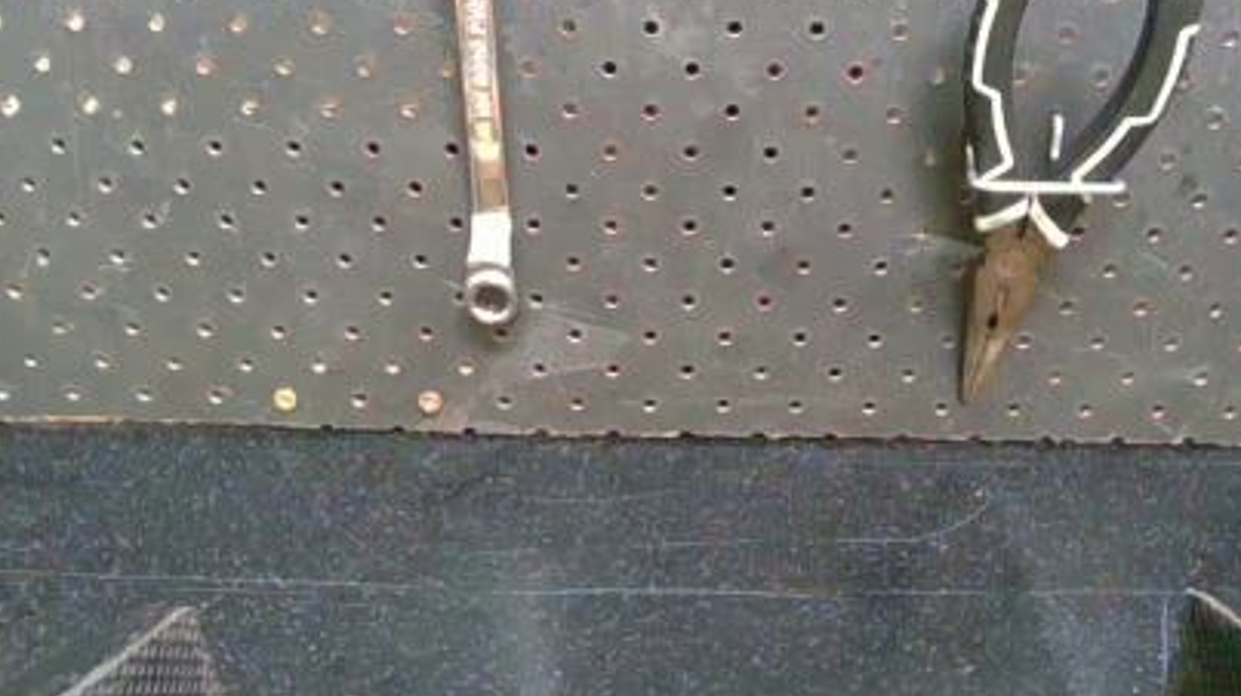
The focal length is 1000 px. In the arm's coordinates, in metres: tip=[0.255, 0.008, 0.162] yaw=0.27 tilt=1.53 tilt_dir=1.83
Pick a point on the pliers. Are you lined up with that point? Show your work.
Pliers: pixel (1036, 177)
Spot straight below the gripper: below the picture
Error right in the picture ≈ 0.106 m
Error up in the picture ≈ 0.237 m
Picture right, in the arm's axes = (cos(yaw), sin(yaw)) = (cos(0.27), sin(0.27)) = (0.964, 0.267)
Picture up, in the arm's axes = (-sin(yaw), cos(yaw)) = (-0.267, 0.964)
Move = error right × picture right + error up × picture up = 0.106 × (0.964, 0.267) + 0.237 × (-0.267, 0.964) = (0.039, 0.257) m
New position = tip + move = (0.255, 0.008) + (0.039, 0.257) = (0.294, 0.265) m
Distance to move = √(0.039² + 0.257²) = 0.260 m
Lined up (within 0.02 m)? 0.260 ≥ 0.02, so no
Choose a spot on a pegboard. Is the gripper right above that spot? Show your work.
Pegboard: pixel (84, 155)
Spot straight below the gripper: below the picture
Error right in the picture ≈ -0.206 m
Error up in the picture ≈ 0.230 m
Picture right, in the arm's axes = (cos(yaw), sin(yaw)) = (cos(0.27), sin(0.27)) = (0.964, 0.267)
Picture up, in the arm's axes = (-sin(yaw), cos(yaw)) = (-0.267, 0.964)
Move = error right × picture right + error up × picture up = -0.206 × (0.964, 0.267) + 0.230 × (-0.267, 0.964) = (-0.260, 0.167) m
New position = tip + move = (0.255, 0.008) + (-0.260, 0.167) = (-0.005, 0.175) m
Distance to move = √((-0.260)² + 0.167²) = 0.309 m
Lined up (within 0.02 m)? 0.309 ≥ 0.02, so no
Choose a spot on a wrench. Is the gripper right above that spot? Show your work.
Wrench: pixel (488, 232)
Spot straight below the gripper: below the picture
Error right in the picture ≈ -0.071 m
Error up in the picture ≈ 0.229 m
Picture right, in the arm's axes = (cos(yaw), sin(yaw)) = (cos(0.27), sin(0.27)) = (0.964, 0.267)
Picture up, in the arm's axes = (-sin(yaw), cos(yaw)) = (-0.267, 0.964)
Move = error right × picture right + error up × picture up = -0.071 × (0.964, 0.267) + 0.229 × (-0.267, 0.964) = (-0.130, 0.202) m
New position = tip + move = (0.255, 0.008) + (-0.130, 0.202) = (0.125, 0.210) m
Distance to move = √((-0.130)² + 0.202²) = 0.240 m
Lined up (within 0.02 m)? 0.240 ≥ 0.02, so no
